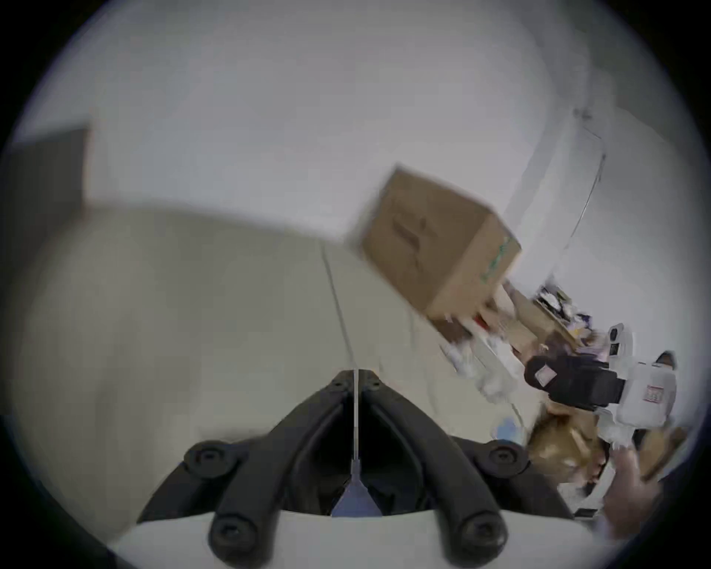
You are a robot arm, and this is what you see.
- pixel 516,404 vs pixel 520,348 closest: pixel 516,404
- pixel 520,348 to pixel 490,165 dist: 1.34m
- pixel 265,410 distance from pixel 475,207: 0.85m
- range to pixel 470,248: 0.68m
